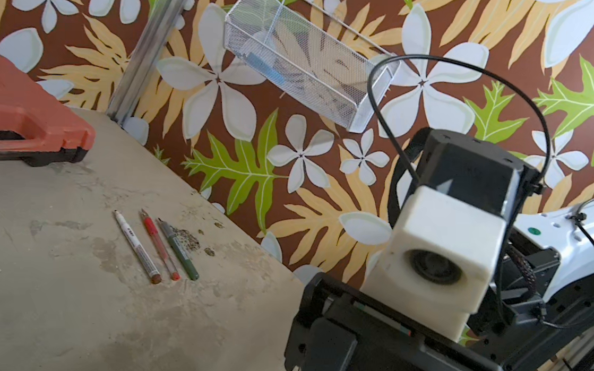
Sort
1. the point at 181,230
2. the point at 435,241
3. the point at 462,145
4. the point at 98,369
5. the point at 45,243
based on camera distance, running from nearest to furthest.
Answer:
the point at 435,241, the point at 462,145, the point at 98,369, the point at 45,243, the point at 181,230

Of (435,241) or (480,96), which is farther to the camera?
(480,96)

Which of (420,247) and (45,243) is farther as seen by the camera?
(45,243)

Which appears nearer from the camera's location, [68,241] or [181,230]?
[68,241]

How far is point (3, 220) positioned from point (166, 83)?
0.487m

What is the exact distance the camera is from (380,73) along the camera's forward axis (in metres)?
0.653

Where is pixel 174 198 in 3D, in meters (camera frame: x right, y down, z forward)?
(-0.211, 0.024, 0.658)

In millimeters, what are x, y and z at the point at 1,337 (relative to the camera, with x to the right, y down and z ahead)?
(-234, 116, 304)

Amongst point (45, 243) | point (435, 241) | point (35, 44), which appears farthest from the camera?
point (35, 44)

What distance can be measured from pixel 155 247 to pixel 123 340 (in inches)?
6.49

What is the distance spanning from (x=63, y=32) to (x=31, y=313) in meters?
0.496

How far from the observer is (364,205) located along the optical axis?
70.6 centimetres

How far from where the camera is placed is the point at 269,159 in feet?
2.508

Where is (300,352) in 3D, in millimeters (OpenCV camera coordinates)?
(2, 84, 184)

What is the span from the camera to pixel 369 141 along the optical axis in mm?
694

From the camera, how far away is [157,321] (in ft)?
1.329

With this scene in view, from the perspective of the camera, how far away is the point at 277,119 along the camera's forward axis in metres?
0.752

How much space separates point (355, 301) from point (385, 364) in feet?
0.101

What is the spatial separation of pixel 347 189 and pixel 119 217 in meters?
0.399

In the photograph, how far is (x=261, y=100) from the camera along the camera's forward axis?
2.492 feet

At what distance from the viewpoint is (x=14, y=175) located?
47.4 cm

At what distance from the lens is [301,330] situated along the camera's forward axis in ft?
0.593

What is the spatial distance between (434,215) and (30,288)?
1.277 ft
